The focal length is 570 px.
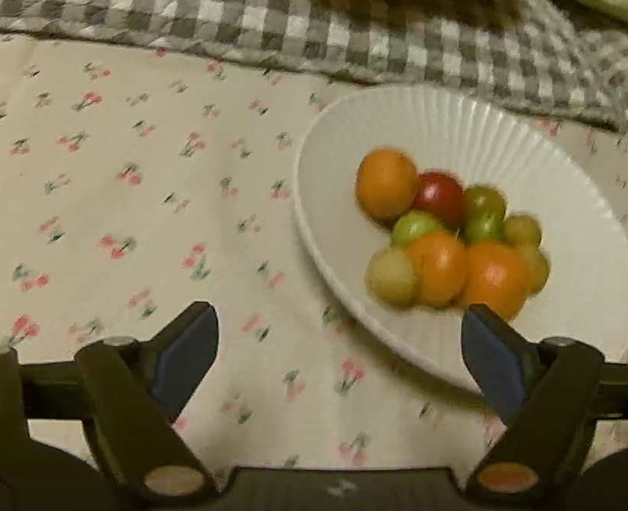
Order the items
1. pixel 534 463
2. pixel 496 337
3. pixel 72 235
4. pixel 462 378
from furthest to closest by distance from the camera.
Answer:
1. pixel 72 235
2. pixel 462 378
3. pixel 496 337
4. pixel 534 463

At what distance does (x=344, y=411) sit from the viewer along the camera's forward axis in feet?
0.82

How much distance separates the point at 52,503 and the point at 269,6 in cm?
36.6

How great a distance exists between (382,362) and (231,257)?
9.0 cm

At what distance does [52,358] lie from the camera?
0.744 feet

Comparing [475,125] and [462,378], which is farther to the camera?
[475,125]

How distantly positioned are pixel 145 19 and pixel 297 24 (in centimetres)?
10.6

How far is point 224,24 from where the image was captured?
1.165 ft

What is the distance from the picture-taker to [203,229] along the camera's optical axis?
11.19 inches

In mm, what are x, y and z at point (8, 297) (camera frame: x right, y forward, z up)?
(-141, 235, -23)

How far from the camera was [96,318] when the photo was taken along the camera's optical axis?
24.4cm

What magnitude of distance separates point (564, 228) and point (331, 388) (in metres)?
0.19

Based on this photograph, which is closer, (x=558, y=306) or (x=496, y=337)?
(x=496, y=337)

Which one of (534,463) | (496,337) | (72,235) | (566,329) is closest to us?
(534,463)

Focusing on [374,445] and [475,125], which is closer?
[374,445]

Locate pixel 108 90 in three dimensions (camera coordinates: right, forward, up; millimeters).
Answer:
(-131, 330, 100)

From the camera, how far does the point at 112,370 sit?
3.63 inches

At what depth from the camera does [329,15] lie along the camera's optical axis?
14.92 inches

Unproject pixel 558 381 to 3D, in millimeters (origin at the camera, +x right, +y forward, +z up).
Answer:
(40, 87, -22)

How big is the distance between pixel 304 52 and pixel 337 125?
0.301 ft

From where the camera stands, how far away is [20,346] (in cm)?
22.4

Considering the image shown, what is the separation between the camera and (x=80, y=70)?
33.2cm

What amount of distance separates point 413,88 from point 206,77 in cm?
13.7
